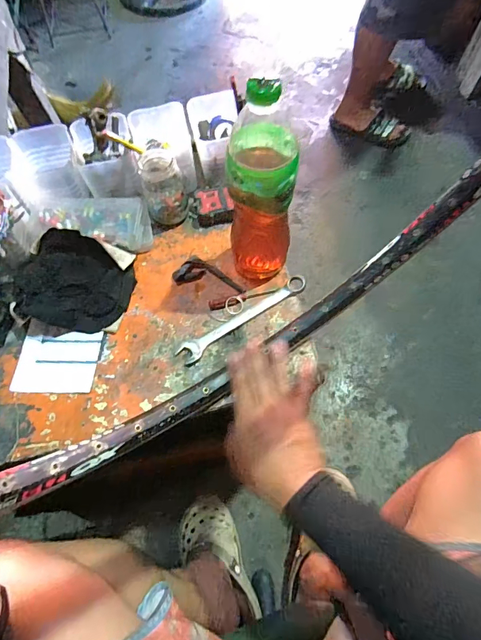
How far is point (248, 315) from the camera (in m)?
0.53
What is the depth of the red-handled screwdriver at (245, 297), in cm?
54.6
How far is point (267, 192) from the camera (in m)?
0.43
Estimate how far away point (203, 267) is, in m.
0.55
